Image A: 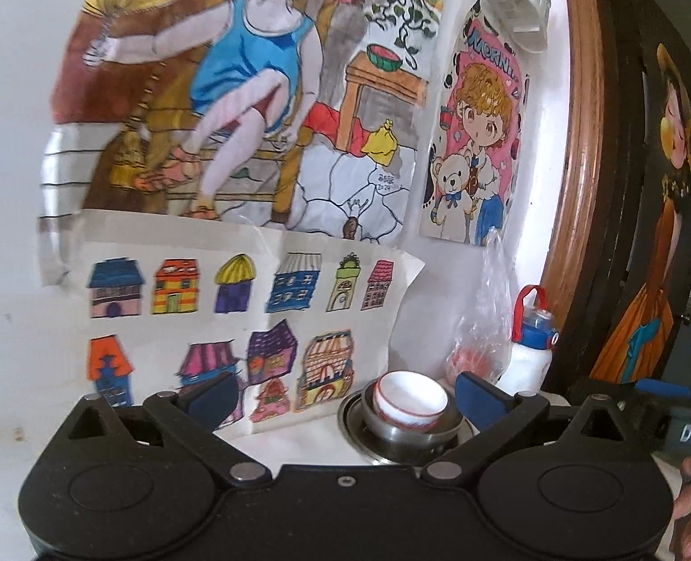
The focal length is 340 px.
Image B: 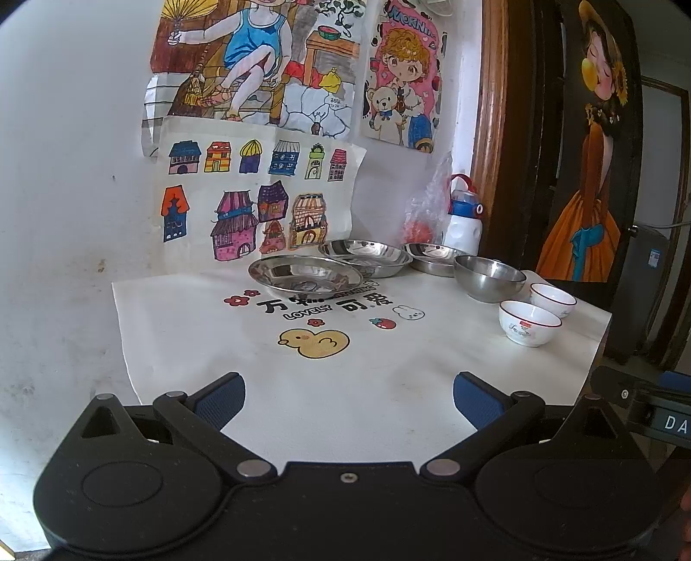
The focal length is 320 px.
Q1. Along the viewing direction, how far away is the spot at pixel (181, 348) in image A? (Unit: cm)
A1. 27.4

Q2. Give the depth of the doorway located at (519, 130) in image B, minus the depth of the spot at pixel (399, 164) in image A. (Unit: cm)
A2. 35.6

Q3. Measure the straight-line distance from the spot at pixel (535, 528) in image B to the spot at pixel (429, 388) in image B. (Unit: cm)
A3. 24.4

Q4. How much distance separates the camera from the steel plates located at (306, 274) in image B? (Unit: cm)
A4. 48.7

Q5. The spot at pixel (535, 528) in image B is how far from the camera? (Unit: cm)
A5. 3.7

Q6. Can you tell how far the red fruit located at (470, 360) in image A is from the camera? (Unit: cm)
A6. 49.5

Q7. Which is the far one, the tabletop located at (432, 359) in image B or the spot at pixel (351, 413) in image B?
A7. tabletop located at (432, 359) in image B

